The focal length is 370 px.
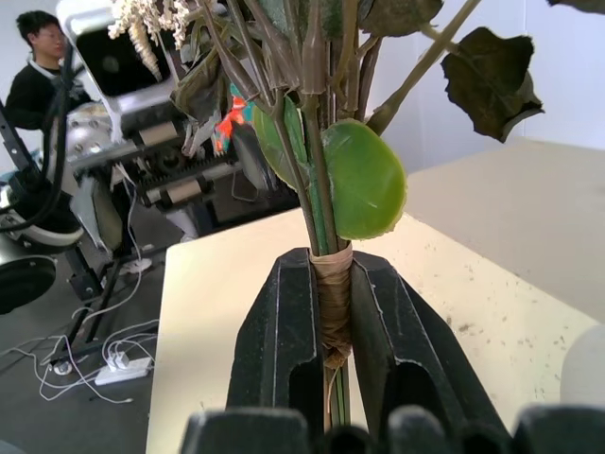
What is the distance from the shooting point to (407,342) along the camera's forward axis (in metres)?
0.063

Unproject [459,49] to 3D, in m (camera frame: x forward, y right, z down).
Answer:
(0.088, 0.038, -0.041)

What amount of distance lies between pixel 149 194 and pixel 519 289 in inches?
14.18

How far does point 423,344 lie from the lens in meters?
0.063

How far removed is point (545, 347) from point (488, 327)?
0.153ft

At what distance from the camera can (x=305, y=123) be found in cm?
8.2

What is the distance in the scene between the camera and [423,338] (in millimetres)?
64

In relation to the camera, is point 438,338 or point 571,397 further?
point 571,397

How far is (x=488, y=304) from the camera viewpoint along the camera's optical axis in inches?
14.57

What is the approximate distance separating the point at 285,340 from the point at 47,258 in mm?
357

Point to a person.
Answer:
[39, 57]

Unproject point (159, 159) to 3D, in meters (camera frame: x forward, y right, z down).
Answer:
(0.209, -0.079, -0.037)

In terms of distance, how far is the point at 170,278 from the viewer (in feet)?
1.869

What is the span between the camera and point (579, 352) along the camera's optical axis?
296 mm

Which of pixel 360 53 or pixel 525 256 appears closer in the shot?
pixel 360 53

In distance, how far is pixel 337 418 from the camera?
105 mm

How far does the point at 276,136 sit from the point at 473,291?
1.205 feet

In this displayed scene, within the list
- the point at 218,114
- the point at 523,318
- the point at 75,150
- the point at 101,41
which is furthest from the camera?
the point at 523,318
